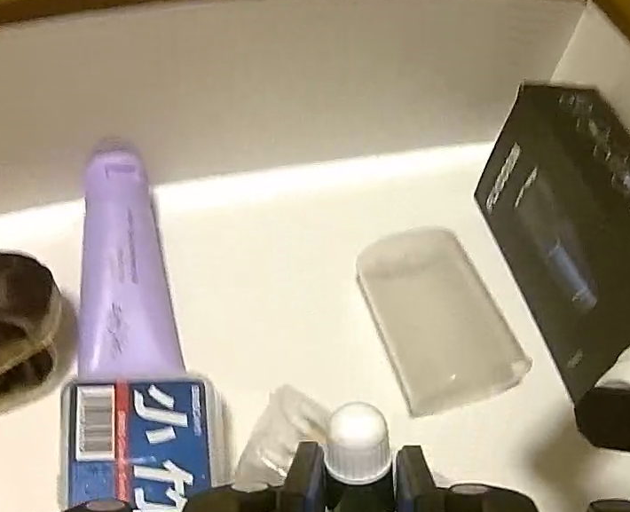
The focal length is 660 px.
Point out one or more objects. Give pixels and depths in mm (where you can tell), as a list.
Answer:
- purple tube [125, 276]: 258 mm
- clear plastic case [440, 320]
- blue-and-white pack [143, 445]: 206 mm
- white box [200, 63]: 260 mm

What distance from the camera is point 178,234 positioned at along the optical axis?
0.977 feet

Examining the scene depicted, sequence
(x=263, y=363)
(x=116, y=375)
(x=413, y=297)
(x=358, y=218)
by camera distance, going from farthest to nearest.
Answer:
1. (x=358, y=218)
2. (x=413, y=297)
3. (x=263, y=363)
4. (x=116, y=375)

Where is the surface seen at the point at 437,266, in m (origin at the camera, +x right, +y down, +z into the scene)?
(0.055, 0.005, 0.296)

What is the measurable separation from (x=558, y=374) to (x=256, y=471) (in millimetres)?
149

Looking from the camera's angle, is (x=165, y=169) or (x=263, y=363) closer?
(x=263, y=363)

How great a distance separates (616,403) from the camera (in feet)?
0.547

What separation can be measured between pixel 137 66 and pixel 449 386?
0.181 meters

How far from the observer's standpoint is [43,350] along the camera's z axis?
23.2 centimetres

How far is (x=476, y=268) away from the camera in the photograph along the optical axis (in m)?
0.295

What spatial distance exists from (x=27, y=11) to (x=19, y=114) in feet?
0.158

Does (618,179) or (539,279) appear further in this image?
(539,279)

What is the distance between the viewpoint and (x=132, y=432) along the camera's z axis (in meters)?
0.208

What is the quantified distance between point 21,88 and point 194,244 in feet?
0.343

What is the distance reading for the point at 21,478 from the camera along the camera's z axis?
0.725ft

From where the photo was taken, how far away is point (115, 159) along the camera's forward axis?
277 millimetres

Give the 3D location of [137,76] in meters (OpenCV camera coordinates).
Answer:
(-0.072, -0.073, 0.255)

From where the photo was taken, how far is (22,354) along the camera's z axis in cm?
22.0
